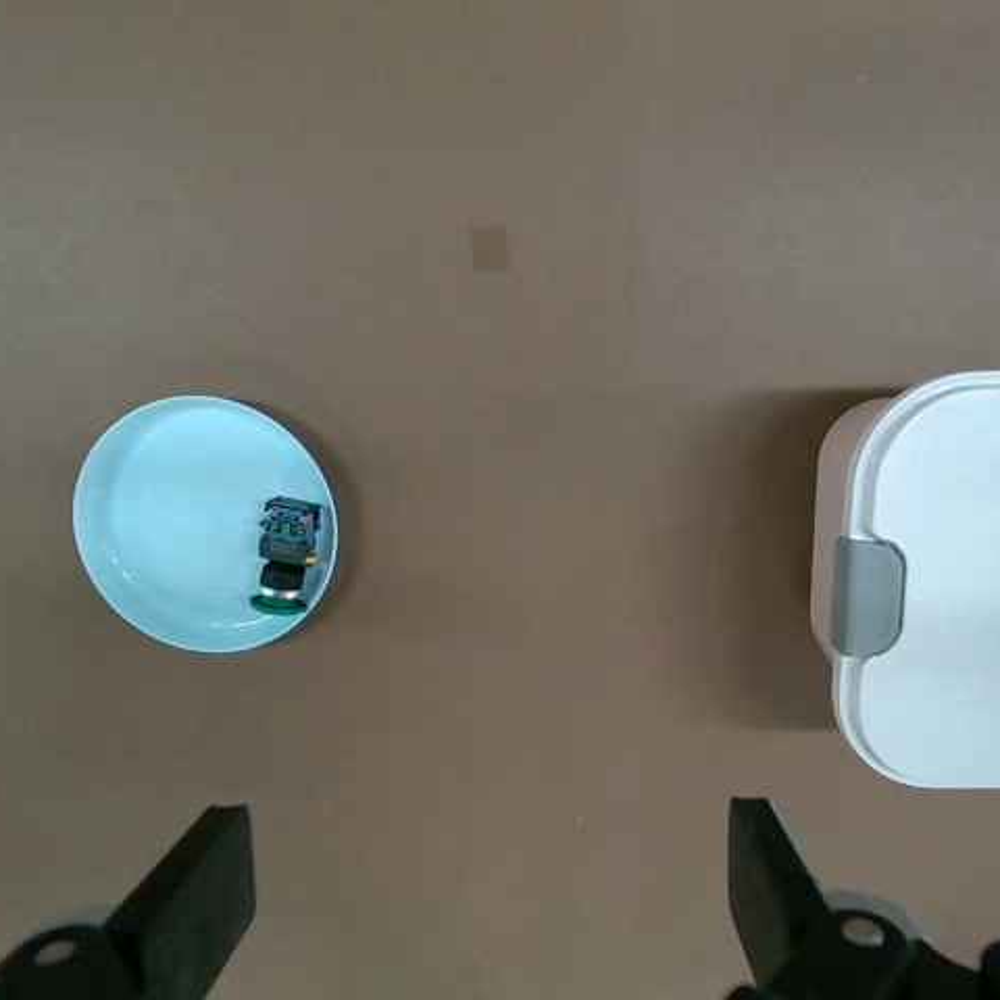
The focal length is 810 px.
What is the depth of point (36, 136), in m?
0.527
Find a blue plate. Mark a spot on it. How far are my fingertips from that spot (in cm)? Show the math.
Where the fingertips would meet: pixel (495, 814), depth: about 16.4 cm
Blue plate: pixel (176, 484), depth: about 57.3 cm
Ahead = object depth - fingertip depth = 57.3 - 16.4 = 40.9 cm
Right of the fingertips: about -25.3 cm
Down from the fingertips: about -8.0 cm
Distance = sqrt(ahead^2 + right^2 + down^2) = sqrt(40.9^2 + (-25.3)^2 + (-8.0)^2) = 48.8 cm
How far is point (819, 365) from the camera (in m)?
0.557
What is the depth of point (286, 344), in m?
0.555
